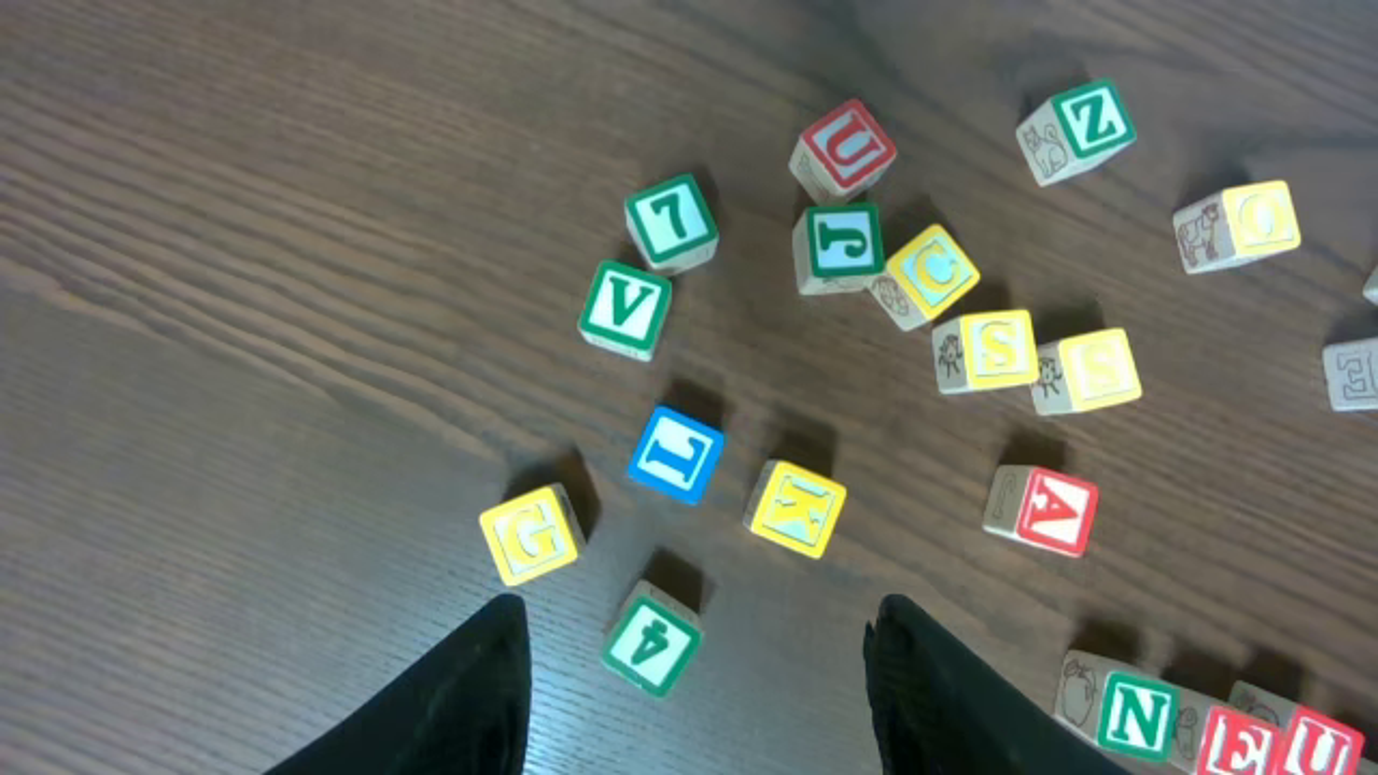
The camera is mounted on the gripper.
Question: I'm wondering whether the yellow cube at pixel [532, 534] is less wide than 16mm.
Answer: No

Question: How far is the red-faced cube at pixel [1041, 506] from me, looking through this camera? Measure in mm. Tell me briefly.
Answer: Somewhere near 277mm.

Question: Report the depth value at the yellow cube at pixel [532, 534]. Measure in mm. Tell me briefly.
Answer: 266mm from the camera.

